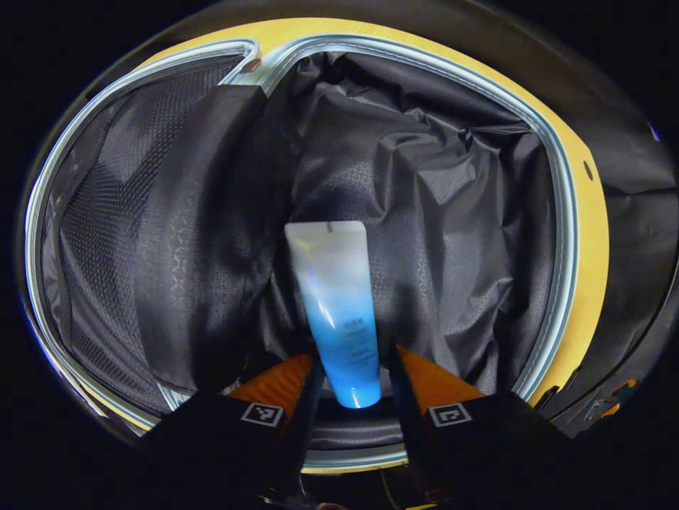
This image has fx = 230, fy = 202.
[request] how far behind the tube at [337, 304], depth-wise, is the surface at [520, 258]?
(a) 0.032 metres
(b) 0.051 metres
[reply] b
[request] distance from camera to the surface at [432, 394]?
(a) 0.118 metres
(b) 0.073 metres
[reply] b
[request] closest to cam between the surface at [307, 353] and the surface at [445, 338]?
(a) the surface at [445, 338]
(b) the surface at [307, 353]
[reply] b
[request] The surface at [537, 247] or the surface at [332, 249]: which one is nearer the camera?
(a) the surface at [537, 247]
(b) the surface at [332, 249]
[reply] b
[request] Need depth of the surface at [426, 269] from the camera.
(a) 0.149 metres
(b) 0.103 metres
(c) 0.049 metres
(d) 0.071 metres
[reply] a
[request] How far is it from the tube at [337, 304] over to the surface at [537, 247]?
(a) 0.247 metres
(b) 0.487 metres
(c) 0.176 metres
(d) 0.347 metres
[reply] c
[request] Quick check: how far is the surface at [445, 338] from the surface at [432, 394]?
(a) 0.146 metres
(b) 0.098 metres
(c) 0.065 metres
[reply] b
